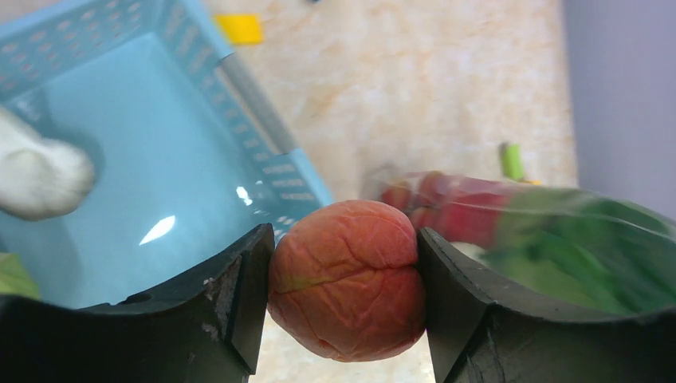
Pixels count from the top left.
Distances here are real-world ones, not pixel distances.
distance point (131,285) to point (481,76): 51 cm
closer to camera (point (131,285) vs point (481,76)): point (131,285)
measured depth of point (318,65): 37 cm
